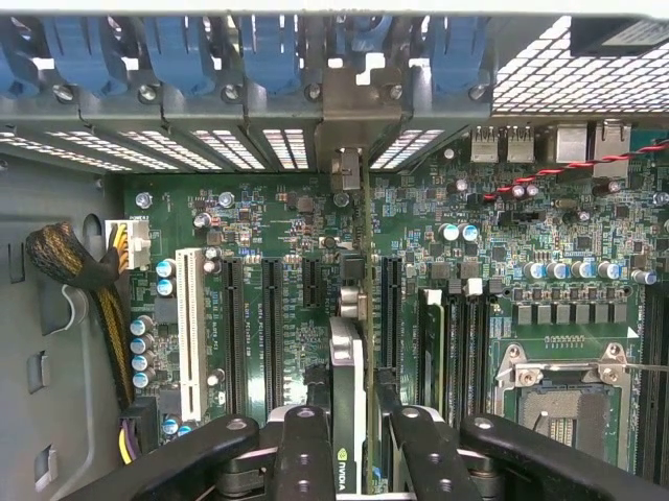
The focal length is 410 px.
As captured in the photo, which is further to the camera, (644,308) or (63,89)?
(644,308)

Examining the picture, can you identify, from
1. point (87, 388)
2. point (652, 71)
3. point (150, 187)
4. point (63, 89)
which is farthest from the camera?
point (150, 187)

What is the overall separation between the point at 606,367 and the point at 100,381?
26.2 cm

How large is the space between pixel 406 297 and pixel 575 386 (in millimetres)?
106

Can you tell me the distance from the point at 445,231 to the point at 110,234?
0.159 meters

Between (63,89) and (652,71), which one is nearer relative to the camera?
(63,89)

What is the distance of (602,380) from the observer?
0.220m

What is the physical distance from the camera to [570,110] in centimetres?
17.4

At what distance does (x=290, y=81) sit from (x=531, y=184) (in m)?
0.164

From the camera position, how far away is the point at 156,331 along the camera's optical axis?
21.2cm

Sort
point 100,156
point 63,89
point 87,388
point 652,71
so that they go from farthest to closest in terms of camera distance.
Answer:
1. point 87,388
2. point 100,156
3. point 652,71
4. point 63,89

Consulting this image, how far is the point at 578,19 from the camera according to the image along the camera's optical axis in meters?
0.081

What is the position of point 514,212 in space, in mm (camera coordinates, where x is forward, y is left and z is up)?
(204, -90, 22)

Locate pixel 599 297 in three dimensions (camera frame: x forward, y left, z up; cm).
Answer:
(22.0, -14.4, -2.3)

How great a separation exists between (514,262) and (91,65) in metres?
0.202

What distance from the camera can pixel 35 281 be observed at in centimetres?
15.3

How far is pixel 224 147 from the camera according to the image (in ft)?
0.464

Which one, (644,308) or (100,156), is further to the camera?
(644,308)

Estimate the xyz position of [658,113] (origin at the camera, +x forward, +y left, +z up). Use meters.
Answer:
(0.179, -0.143, 0.063)

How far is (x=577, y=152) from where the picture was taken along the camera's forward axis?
0.613 ft

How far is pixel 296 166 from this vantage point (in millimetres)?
190

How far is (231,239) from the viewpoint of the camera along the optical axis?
211mm

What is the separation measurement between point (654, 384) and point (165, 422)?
264mm
